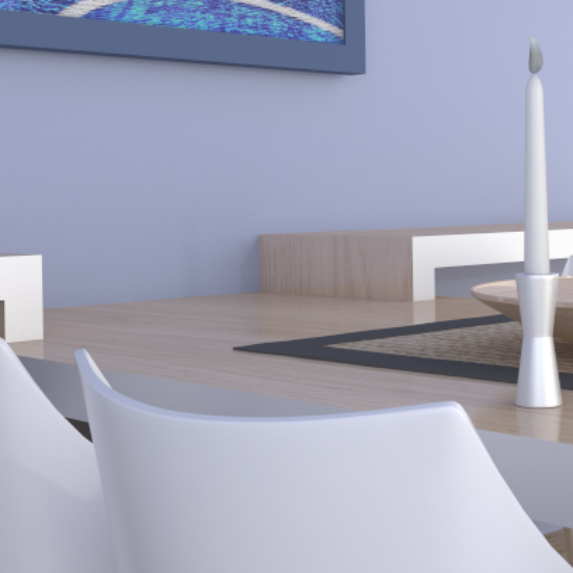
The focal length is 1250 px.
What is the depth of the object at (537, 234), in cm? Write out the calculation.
Edge pixels: (534, 39), (532, 408)
Actual size ~ 34.8 cm
Apparent size = sqrt((534 - 532)**2 + (408 - 39)**2) = 369 px
Distance = focal length * actual size / apparent size = 1250 * 34.8 / 369 = 117.9 cm
